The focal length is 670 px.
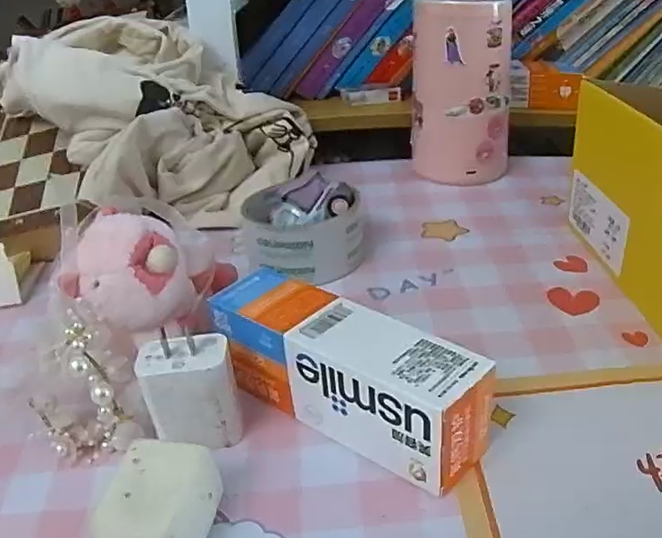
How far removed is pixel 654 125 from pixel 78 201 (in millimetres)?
388

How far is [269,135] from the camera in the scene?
0.578 m

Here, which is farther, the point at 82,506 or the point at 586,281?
the point at 586,281

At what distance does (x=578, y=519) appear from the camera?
25.8 cm

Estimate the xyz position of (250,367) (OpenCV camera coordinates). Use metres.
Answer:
(-0.041, 0.049, 0.338)

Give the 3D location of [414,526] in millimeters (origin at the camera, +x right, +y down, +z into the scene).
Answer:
(34, 108, 266)

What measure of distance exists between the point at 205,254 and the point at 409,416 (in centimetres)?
15.6

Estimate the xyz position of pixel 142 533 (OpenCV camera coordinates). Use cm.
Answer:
(-7.8, 10.0, 24.4)

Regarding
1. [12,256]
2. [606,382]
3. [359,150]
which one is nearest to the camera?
[606,382]

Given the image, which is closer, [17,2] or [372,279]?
[372,279]

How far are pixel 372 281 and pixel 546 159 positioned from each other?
281 millimetres

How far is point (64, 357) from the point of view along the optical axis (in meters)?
0.307

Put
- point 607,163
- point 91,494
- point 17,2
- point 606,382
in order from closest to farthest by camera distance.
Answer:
point 91,494
point 606,382
point 607,163
point 17,2

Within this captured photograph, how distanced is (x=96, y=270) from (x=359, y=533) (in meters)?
0.173

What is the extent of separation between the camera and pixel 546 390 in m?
0.334

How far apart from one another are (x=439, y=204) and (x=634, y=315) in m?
0.200

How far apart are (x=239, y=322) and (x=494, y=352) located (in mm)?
144

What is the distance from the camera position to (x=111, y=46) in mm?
576

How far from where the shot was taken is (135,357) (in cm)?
31.9

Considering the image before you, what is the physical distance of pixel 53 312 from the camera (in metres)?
0.314

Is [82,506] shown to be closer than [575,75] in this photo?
Yes

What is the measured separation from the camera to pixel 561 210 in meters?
0.525

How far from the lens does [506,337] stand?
37.8 cm
